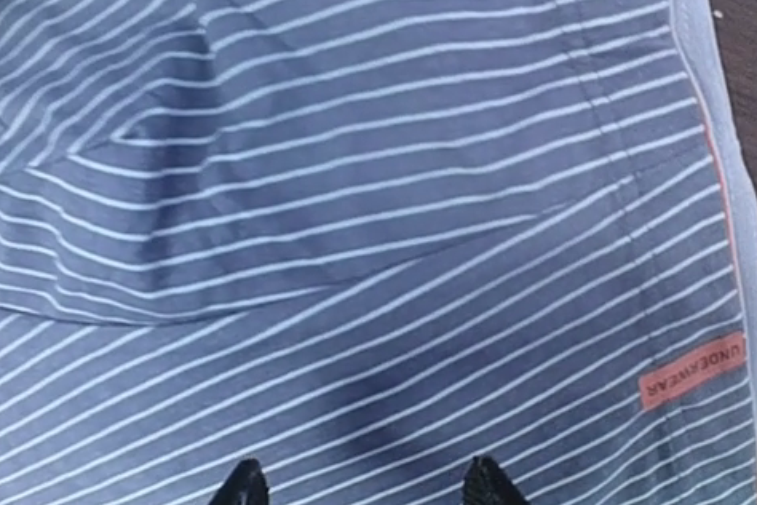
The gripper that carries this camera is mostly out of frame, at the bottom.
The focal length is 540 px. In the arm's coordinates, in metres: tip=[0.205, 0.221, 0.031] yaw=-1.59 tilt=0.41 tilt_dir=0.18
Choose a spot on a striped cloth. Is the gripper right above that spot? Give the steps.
Striped cloth: at (273, 138)
Where the gripper would land: (374, 432)
Offset right in the image: about -0.021 m
Offset up in the image: about 0.068 m
Image right, in the arm's axes = (cos(yaw), sin(yaw)) = (cos(-1.59), sin(-1.59)) = (-0.019, -1.000)
Image up, in the arm's axes = (-sin(yaw), cos(yaw)) = (1.000, -0.019)
Move = offset right * image right + offset up * image up = -0.021 * (-0.019, -1.000) + 0.068 * (1.000, -0.019) = (0.068, 0.020) m
Target = tip + move = (0.205, 0.221) + (0.068, 0.020) = (0.273, 0.241) m
Length of the move = sqrt(0.068^2 + 0.020^2) = 0.071 m
Lined up (within 0.02 m)? 0.071 >= 0.02, so no
